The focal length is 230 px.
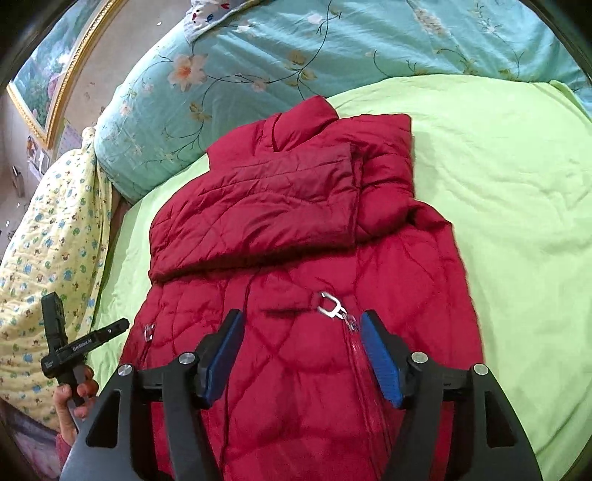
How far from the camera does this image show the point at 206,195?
0.904 feet

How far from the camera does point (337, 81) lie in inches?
14.22

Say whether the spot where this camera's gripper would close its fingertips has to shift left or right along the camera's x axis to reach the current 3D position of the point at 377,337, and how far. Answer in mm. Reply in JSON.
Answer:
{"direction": "right", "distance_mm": 33}

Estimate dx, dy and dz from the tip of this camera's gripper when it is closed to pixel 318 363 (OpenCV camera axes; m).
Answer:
(0.013, 0.046, 0.028)

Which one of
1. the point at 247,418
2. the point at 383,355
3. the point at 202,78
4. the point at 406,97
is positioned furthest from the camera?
the point at 202,78

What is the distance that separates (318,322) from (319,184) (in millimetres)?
130

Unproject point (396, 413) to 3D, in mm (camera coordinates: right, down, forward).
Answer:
(61, 101, 109)

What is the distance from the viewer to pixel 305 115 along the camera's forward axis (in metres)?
0.323

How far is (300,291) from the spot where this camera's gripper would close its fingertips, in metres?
0.070

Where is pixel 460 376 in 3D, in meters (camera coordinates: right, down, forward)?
(0.062, 0.048, 0.062)

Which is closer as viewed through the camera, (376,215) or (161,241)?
(376,215)

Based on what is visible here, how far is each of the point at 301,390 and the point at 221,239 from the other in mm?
178

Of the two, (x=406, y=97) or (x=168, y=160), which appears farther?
(x=168, y=160)

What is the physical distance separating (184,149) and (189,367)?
0.612 m

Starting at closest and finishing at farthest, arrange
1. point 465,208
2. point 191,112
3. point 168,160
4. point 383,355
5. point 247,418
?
point 383,355 < point 247,418 < point 465,208 < point 191,112 < point 168,160

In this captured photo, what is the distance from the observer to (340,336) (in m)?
0.162

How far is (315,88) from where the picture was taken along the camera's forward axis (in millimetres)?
383

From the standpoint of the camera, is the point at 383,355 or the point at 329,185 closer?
the point at 383,355

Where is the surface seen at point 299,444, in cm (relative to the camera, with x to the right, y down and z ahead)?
(0.0, 13.6, 12.0)

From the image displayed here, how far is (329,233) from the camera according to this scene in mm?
200

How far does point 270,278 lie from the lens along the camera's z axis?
0.233 m

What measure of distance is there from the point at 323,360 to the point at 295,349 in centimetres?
2.8

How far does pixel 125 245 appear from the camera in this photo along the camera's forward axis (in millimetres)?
582

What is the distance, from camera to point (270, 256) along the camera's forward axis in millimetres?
233

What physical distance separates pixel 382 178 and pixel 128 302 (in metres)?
0.575

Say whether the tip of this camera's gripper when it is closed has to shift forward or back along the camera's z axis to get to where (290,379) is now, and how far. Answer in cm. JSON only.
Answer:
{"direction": "forward", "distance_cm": 3.1}

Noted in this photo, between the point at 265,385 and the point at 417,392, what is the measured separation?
0.144 m
